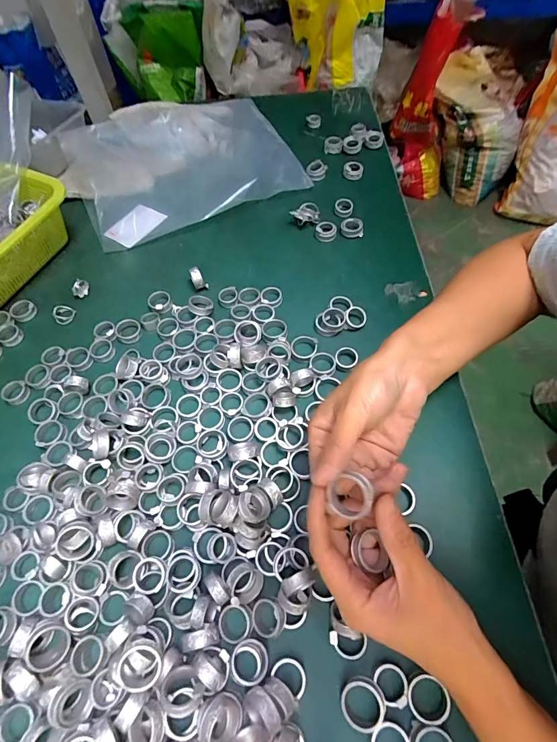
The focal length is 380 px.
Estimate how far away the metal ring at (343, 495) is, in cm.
23.4
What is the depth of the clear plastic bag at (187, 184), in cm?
54.7
